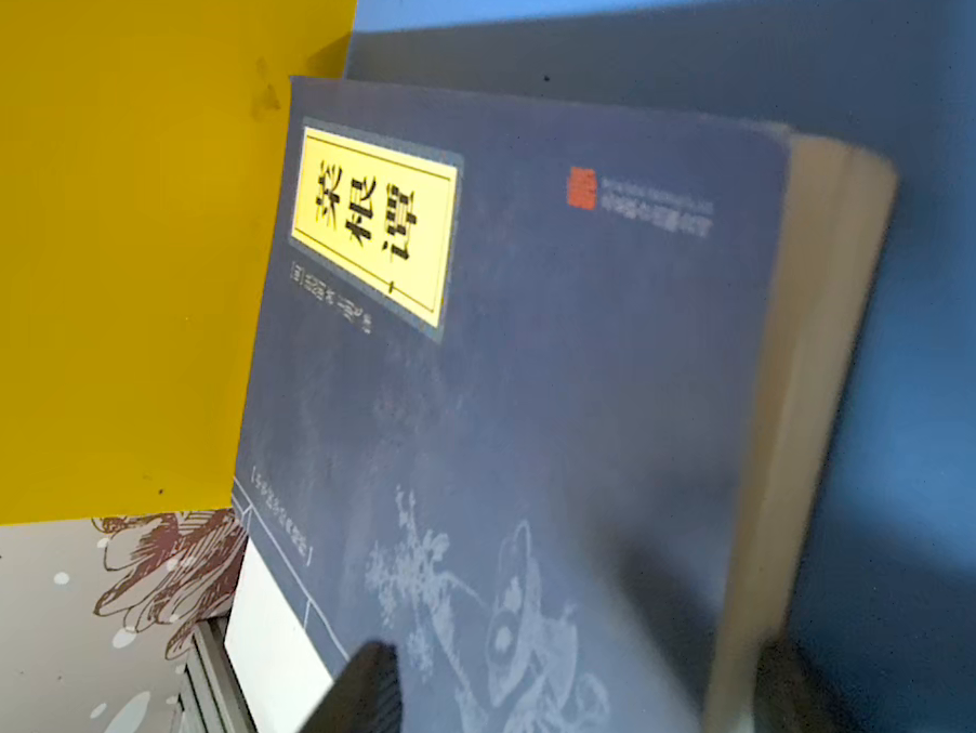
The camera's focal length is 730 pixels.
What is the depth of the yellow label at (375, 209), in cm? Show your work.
True size ≈ 3.0 cm
Edges: (356, 279), (392, 148)
Size in pixels = √((392 - 356)² + (279 - 148)²) = 136 px
Depth = focal length · true size / size in pixels = 730 · 3.0 / 136 = 16.1 cm
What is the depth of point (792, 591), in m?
0.10
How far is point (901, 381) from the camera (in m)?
0.09
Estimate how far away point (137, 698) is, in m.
0.68
